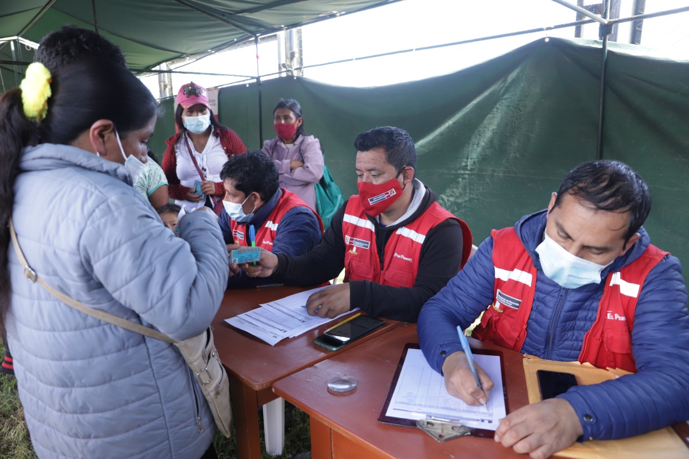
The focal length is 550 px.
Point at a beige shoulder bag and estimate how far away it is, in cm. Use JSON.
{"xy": [187, 348], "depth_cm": 109.2}
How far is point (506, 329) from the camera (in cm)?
144.0
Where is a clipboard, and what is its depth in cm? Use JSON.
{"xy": [439, 422], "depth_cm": 106.5}
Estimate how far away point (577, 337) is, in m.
1.338
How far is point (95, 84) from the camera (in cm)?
97.3
